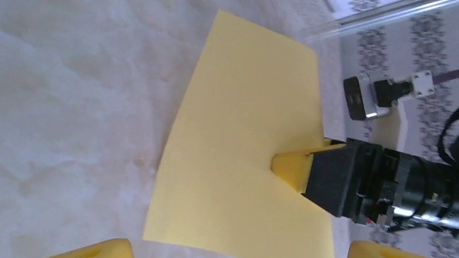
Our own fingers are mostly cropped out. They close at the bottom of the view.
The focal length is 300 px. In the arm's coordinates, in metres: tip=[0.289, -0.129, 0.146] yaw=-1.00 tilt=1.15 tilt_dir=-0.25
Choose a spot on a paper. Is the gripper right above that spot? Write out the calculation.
Paper: at (250, 108)
Spot straight below the gripper: (33, 234)
Gap right in the image ≈ 0.125 m
Gap up in the image ≈ 0.099 m
Image right, in the arm's axes = (cos(yaw), sin(yaw)) = (cos(-1.00), sin(-1.00)) = (0.540, -0.841)
Image up, in the arm's axes = (-sin(yaw), cos(yaw)) = (0.841, 0.540)
Move = gap right × image right + gap up × image up = 0.125 × (0.540, -0.841) + 0.099 × (0.841, 0.540) = (0.151, -0.052) m
New position = tip + move = (0.289, -0.129) + (0.151, -0.052) = (0.440, -0.181) m
Distance to move = √(0.151² + (-0.052)²) = 0.160 m
Lined up (within 0.02 m)? 0.160 ≥ 0.02, so no
